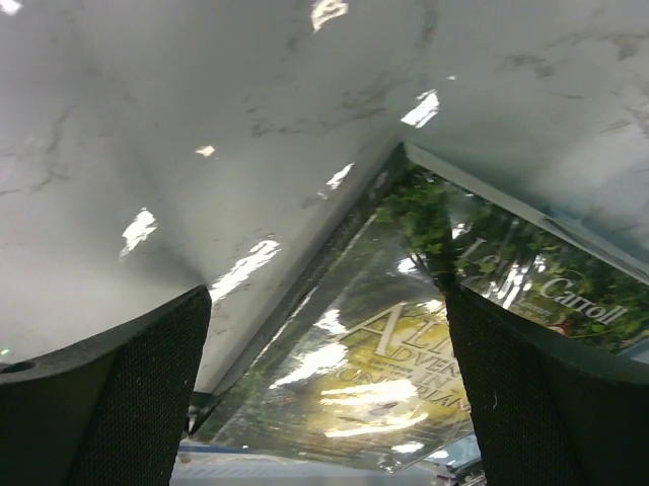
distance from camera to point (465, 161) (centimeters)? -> About 13.0 centimeters from the camera.
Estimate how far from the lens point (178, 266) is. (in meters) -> It's roughly 0.140 meters from the lens.
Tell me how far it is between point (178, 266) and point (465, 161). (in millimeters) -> Around 104 millimeters.
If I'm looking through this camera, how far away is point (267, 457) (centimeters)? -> About 32.1 centimeters from the camera.
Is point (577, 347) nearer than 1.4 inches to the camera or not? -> No.
